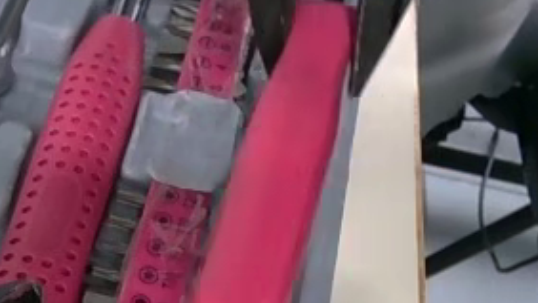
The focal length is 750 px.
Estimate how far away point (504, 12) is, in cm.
37.2
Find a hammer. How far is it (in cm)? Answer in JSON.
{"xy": [71, 172], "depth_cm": 18.9}
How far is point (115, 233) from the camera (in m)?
0.191
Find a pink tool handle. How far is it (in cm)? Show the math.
Location: (262, 225)
Opposite edges: (234, 165), (321, 189)
Apparent size = √((321 − 234)² + (189 − 165)²) = 90 px
Actual size ≈ 1.9 cm
Distance from the camera = focal length × actual size ÷ apparent size = 750 × 1.9 ÷ 90 = 15.8 cm
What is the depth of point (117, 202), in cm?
19.3
